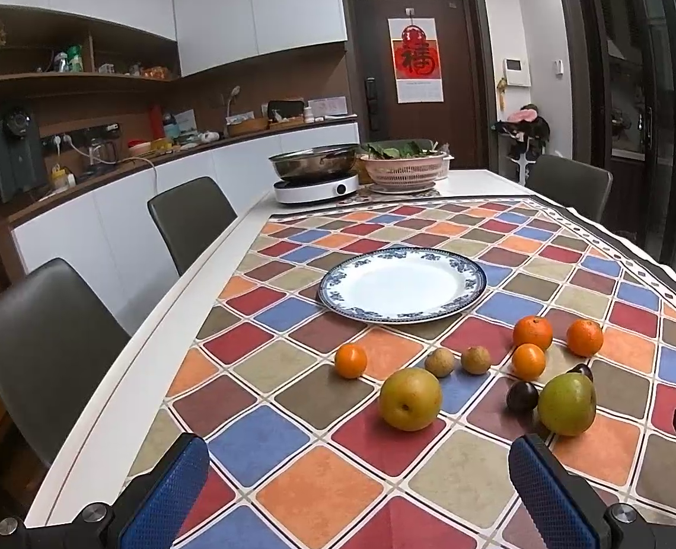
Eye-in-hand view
depth of the point at (525, 444):
9 cm
which farther the point at (409, 30) or the point at (573, 438):
the point at (409, 30)
measured distance the point at (147, 300) to the point at (525, 444):
143 cm
distance from the point at (573, 438) to the point at (513, 206):
71 cm
depth to the point at (79, 118):
135 cm
the point at (513, 206) depth value:
81 cm
camera-to-point at (147, 300) distance:
128 cm
